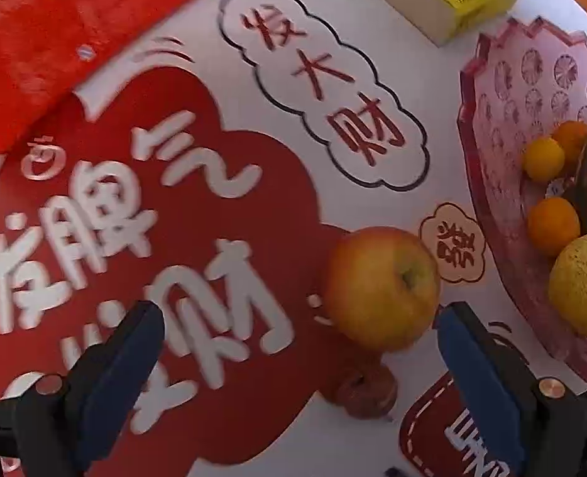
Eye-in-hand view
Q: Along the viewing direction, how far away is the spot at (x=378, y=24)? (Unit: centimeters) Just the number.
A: 28.9
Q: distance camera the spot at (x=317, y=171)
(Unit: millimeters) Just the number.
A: 250
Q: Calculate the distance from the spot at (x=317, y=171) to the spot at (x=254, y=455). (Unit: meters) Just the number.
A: 0.183
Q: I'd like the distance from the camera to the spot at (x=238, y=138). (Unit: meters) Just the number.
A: 0.251
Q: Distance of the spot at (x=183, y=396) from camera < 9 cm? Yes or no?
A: no
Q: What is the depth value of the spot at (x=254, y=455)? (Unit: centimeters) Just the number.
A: 20.3
